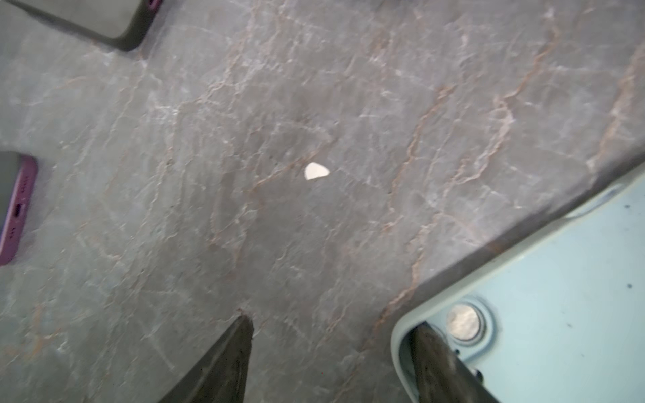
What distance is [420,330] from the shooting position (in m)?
0.08

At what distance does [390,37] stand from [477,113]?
5.8 cm

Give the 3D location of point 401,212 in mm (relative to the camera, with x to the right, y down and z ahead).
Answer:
(34, 6, 106)

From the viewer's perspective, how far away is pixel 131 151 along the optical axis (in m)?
0.14

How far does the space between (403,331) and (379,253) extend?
31mm

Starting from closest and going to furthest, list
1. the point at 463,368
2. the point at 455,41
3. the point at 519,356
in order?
the point at 463,368, the point at 519,356, the point at 455,41

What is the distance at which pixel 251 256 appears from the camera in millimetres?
117

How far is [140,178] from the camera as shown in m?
0.14

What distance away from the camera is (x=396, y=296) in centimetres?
10.1

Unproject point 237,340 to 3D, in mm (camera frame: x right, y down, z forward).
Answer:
(-33, 47, 81)

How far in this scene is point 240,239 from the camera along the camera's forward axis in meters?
0.12

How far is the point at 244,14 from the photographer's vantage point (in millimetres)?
139

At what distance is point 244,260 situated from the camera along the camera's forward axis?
0.384 ft

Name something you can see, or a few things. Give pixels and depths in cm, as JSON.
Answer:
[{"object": "case", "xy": [559, 297], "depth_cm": 8.8}]

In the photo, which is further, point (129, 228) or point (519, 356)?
point (129, 228)

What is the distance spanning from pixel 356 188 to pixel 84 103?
0.639ft

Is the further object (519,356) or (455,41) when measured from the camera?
(455,41)

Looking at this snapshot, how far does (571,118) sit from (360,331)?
128mm
